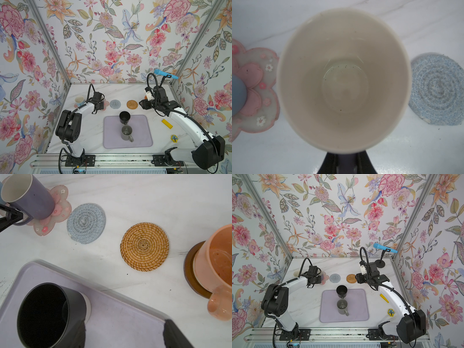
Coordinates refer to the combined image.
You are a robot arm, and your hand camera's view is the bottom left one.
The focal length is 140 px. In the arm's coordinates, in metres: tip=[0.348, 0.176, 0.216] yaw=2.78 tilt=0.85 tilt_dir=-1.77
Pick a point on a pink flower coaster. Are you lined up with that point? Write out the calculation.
Pink flower coaster: pixel (59, 213)
Spot straight below the gripper: (142, 316)
Error right in the image: about -0.222 m
Error up in the image: about 0.244 m
Image right, in the arm's axes = (cos(yaw), sin(yaw)) = (cos(2.78), sin(2.78)) = (-0.935, 0.354)
Image up, in the arm's axes = (-sin(yaw), cos(yaw)) = (-0.354, -0.935)
Move = error right * image right + error up * image up = -0.222 * (-0.935, 0.354) + 0.244 * (-0.354, -0.935) = (0.121, -0.307) m
Goal = tip + move = (0.348, 0.176) + (0.121, -0.307) = (0.469, -0.131) m
Distance to move = sqrt(0.121^2 + (-0.307)^2) = 0.330 m
Lined up (within 0.02 m)? 0.330 >= 0.02, so no
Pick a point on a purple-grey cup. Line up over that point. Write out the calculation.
Purple-grey cup: pixel (29, 196)
Spot straight below the gripper: (142, 316)
Error right in the image: about -0.243 m
Error up in the image: about 0.234 m
Image right, in the arm's axes = (cos(yaw), sin(yaw)) = (cos(2.78), sin(2.78)) = (-0.935, 0.354)
Image up, in the arm's axes = (-sin(yaw), cos(yaw)) = (-0.354, -0.935)
Move = error right * image right + error up * image up = -0.243 * (-0.935, 0.354) + 0.234 * (-0.354, -0.935) = (0.144, -0.305) m
Goal = tip + move = (0.348, 0.176) + (0.144, -0.305) = (0.492, -0.129) m
Distance to move = sqrt(0.144^2 + (-0.305)^2) = 0.337 m
Already lined up (within 0.02 m)? 0.337 >= 0.02, so no
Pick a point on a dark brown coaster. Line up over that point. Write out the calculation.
Dark brown coaster: pixel (189, 268)
Spot straight below the gripper: (142, 316)
Error right in the image: about 0.097 m
Error up in the image: about 0.084 m
Image right, in the arm's axes = (cos(yaw), sin(yaw)) = (cos(2.78), sin(2.78)) = (-0.935, 0.354)
Image up, in the arm's axes = (-sin(yaw), cos(yaw)) = (-0.354, -0.935)
Move = error right * image right + error up * image up = 0.097 * (-0.935, 0.354) + 0.084 * (-0.354, -0.935) = (-0.120, -0.044) m
Goal = tip + move = (0.348, 0.176) + (-0.120, -0.044) = (0.228, 0.132) m
Distance to move = sqrt((-0.120)^2 + (-0.044)^2) = 0.128 m
Already lined up (within 0.02 m)? 0.128 >= 0.02, so no
